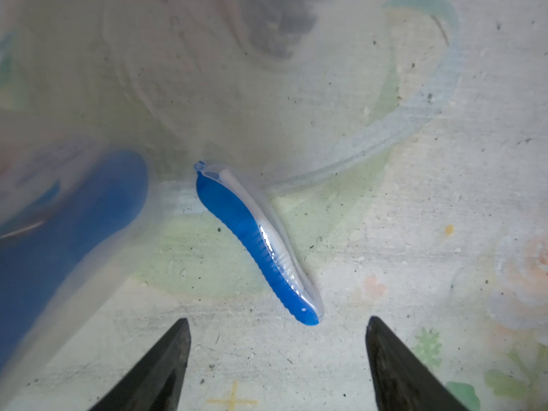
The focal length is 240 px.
What depth would a depth sensor at the camera report for the spot at pixel (459,19)?
A: 0.203 metres B: 0.333 metres C: 0.123 metres
Answer: C
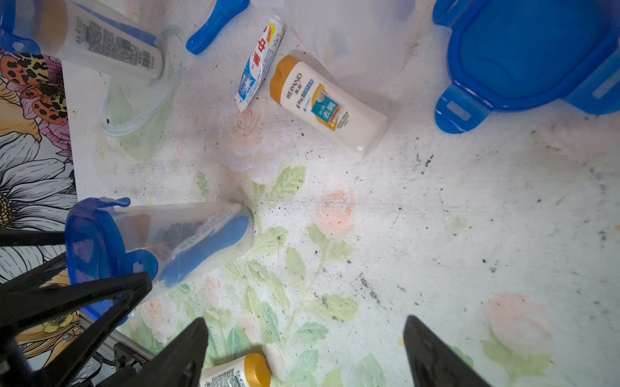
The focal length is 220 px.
What depth would a depth sensor at the camera report for the toothpaste tube at (260,64)?
A: 0.236 metres B: 0.345 metres C: 0.161 metres D: 0.505 metres
Answer: A
